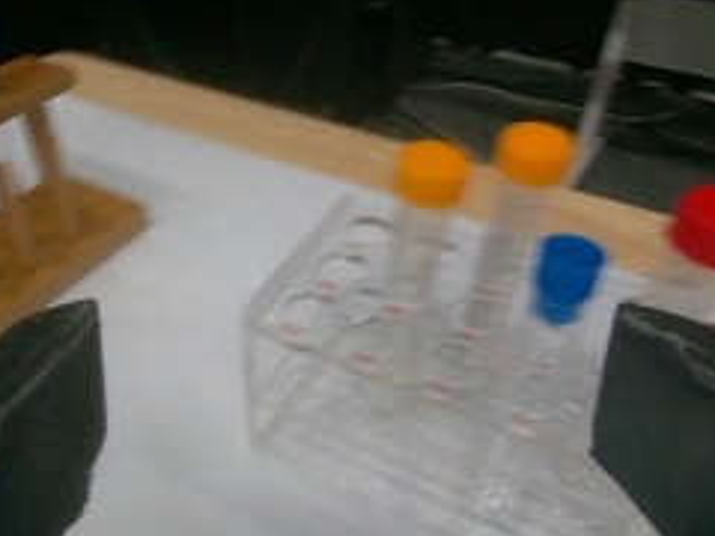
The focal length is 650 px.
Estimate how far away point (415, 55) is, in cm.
180.7
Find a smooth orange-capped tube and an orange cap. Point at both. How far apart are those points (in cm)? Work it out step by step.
Smooth orange-capped tube: pixel (433, 171), depth ≈ 17.8 cm
Orange cap: pixel (534, 144), depth ≈ 18.8 cm
Offset in the image plane ≈ 3.3 cm
Depth offset = 18.8 - 17.8 = 1.0 cm
Straight-line distance = √(offset in the image plane² + depth offset²) = √(3.3² + 1.0²) = 3.4 cm
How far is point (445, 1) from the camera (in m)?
2.046
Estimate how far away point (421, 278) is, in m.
0.211
